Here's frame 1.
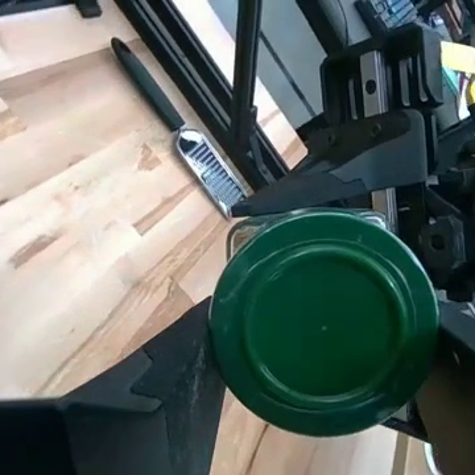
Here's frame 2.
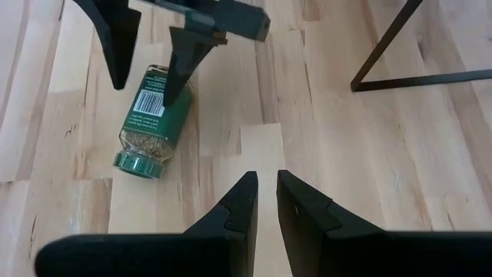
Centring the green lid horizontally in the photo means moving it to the right.
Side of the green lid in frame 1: right.
